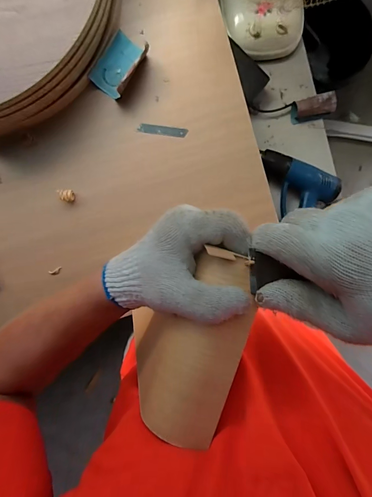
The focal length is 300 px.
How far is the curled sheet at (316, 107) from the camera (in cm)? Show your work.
Endpoints: (290, 112), (337, 102)
Physical size ≈ 13.0 cm
Size in pixels = sqrt((337 - 290)^2 + (112 - 102)^2) = 48 px
Depth = focal length * physical size / size in pixels = 300 * 13.0 / 48 = 81.2 cm
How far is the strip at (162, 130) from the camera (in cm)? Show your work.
Endpoints: (137, 127), (187, 134)
Physical size ≈ 10.3 cm
Size in pixels = sqrt((187 - 137)^2 + (134 - 127)^2) = 50 px
Depth = focal length * physical size / size in pixels = 300 * 10.3 / 50 = 61.8 cm
